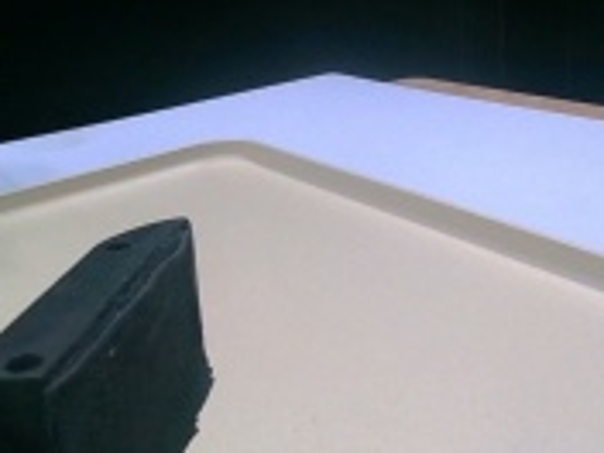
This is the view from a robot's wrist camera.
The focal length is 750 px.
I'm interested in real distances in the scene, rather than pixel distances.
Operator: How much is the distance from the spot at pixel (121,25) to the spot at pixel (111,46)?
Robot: 3.6cm
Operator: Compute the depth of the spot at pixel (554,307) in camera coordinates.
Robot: 26.3cm
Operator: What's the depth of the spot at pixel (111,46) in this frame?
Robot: 120.8cm
